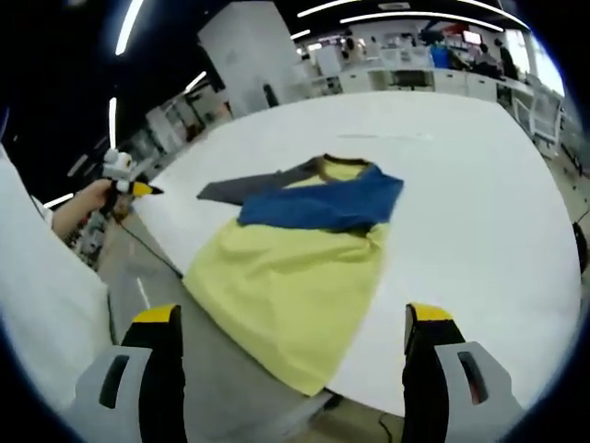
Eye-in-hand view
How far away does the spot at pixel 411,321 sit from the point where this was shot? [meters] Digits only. 0.082
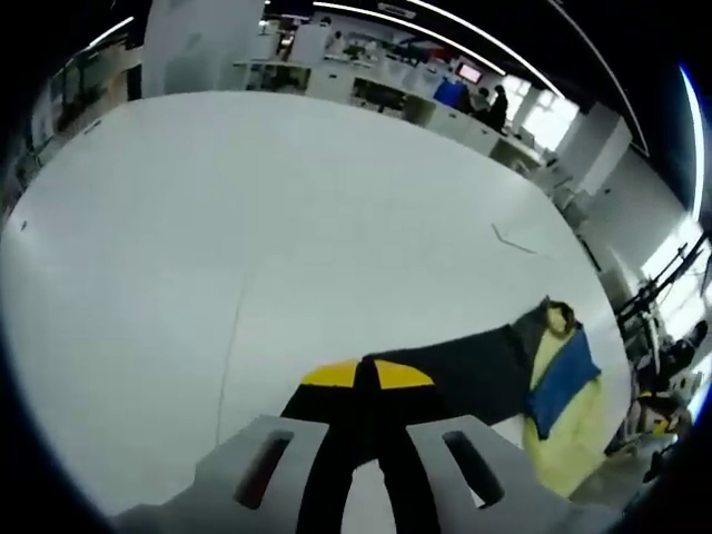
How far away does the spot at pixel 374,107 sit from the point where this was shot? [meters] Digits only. 2.629
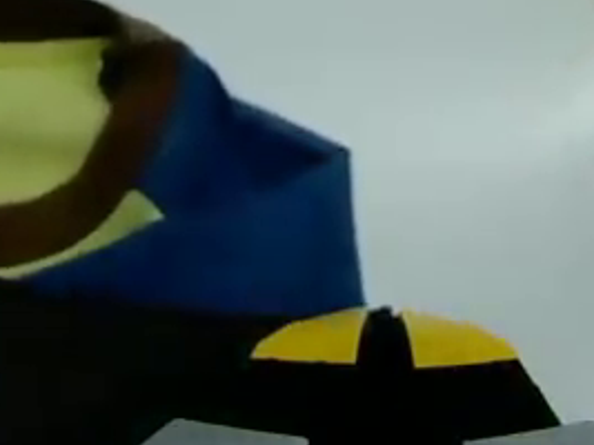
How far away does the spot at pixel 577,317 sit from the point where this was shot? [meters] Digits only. 0.283
